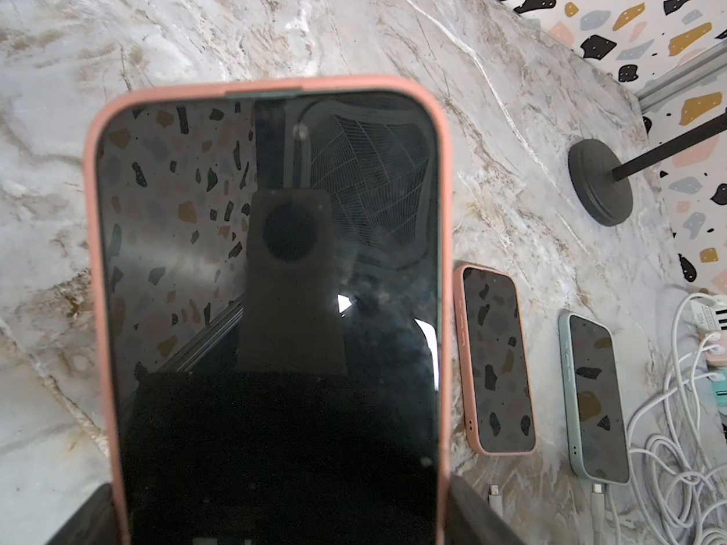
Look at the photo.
Along the optical axis, what's the offset from the spot at pixel (331,515) to the spot at pixel (472,192)?

34.4 cm

Nearer to camera: the spot at pixel (156,141), or the spot at pixel (629,511)?

the spot at pixel (156,141)

What's the distance to the spot at pixel (475,39) from the camera position?

50.5 cm

Need the closer of the spot at pixel (551,129) and the spot at pixel (342,232) to the camera.

the spot at pixel (342,232)

Distance, the spot at pixel (629,511) to the spot at pixel (475,39)?

49.8 cm

Let me check the distance from the spot at pixel (156,141) to the spot at pixel (331,515).

7.8 cm

